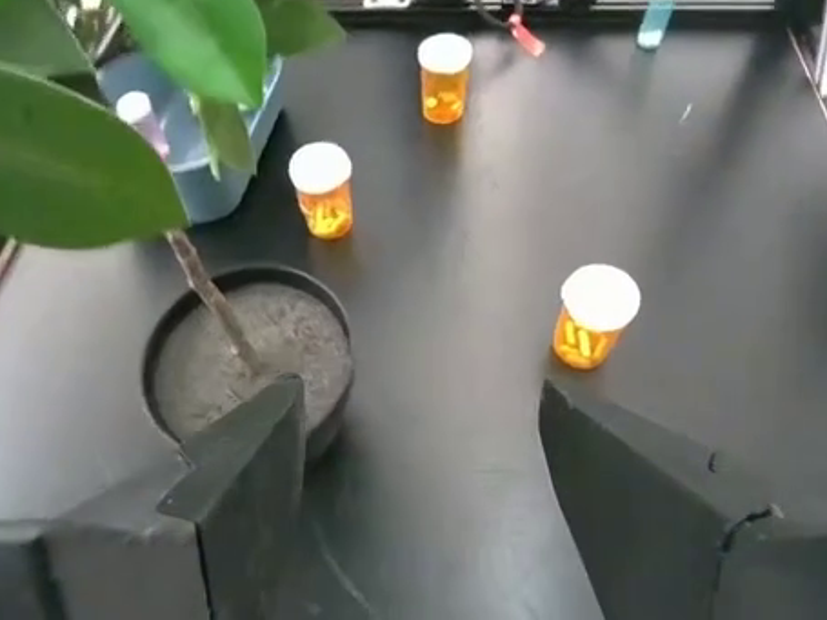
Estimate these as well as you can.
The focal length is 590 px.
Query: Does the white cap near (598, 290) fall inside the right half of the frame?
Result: yes
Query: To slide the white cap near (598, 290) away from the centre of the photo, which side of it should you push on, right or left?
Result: left
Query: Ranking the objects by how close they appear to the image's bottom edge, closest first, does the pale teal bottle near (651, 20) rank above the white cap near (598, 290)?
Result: no
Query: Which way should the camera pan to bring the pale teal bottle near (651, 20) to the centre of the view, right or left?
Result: right
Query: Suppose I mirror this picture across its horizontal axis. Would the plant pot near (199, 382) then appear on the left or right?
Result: left
